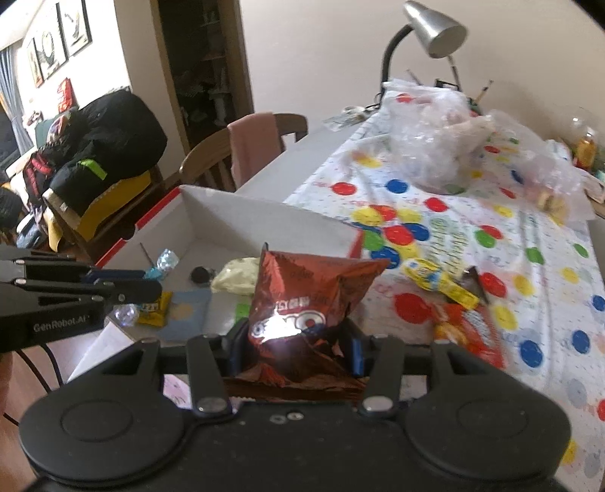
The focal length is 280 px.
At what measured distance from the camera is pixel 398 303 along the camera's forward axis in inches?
13.64

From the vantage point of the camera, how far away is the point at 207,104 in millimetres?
2873

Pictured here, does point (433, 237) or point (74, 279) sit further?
point (433, 237)

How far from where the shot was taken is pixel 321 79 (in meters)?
0.93

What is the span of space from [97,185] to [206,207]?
144.3 centimetres

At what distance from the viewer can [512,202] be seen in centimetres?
47.6

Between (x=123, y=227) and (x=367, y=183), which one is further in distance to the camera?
(x=123, y=227)

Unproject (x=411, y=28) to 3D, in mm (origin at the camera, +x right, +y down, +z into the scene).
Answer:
(310, -616, 522)

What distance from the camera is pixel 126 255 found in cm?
32.3

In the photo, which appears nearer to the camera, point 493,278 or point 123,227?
point 493,278

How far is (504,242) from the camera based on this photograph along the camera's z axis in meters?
0.40

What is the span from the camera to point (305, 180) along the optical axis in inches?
21.88

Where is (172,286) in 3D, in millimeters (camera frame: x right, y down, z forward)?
(-188, 43, 394)

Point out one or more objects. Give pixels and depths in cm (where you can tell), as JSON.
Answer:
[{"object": "yellow packet", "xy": [438, 282], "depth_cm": 34.3}, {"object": "orange-red bag", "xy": [472, 333], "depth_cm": 26.9}, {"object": "reddish-brown Oreo bag", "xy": [302, 298], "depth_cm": 11.7}, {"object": "yellow wrapped snack", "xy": [154, 310]}]

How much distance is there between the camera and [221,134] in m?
0.72

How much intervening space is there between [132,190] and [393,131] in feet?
5.60

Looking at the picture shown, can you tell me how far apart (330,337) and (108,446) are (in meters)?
0.09

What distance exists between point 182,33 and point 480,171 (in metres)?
2.98
